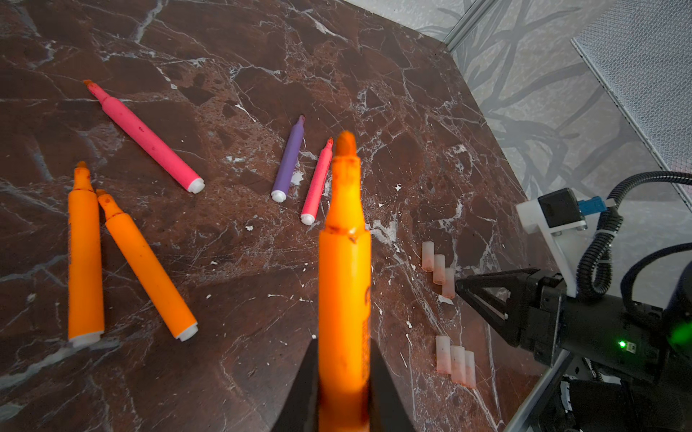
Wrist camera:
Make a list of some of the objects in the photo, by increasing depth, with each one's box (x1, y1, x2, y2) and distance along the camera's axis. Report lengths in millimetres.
- pink marker: [84, 80, 205, 194], 204 mm
- translucent plastic marker cap: [187, 177, 205, 194], 214 mm
- purple marker: [271, 114, 305, 203], 250 mm
- pink marker: [301, 137, 333, 225], 254 mm
- translucent plastic marker cap: [464, 350, 476, 388], 279 mm
- translucent plastic marker cap: [436, 336, 452, 374], 281 mm
- translucent plastic marker cap: [451, 346, 466, 384], 286 mm
- translucent plastic marker cap: [421, 241, 434, 272], 319 mm
- translucent plastic marker cap: [432, 254, 445, 285], 320 mm

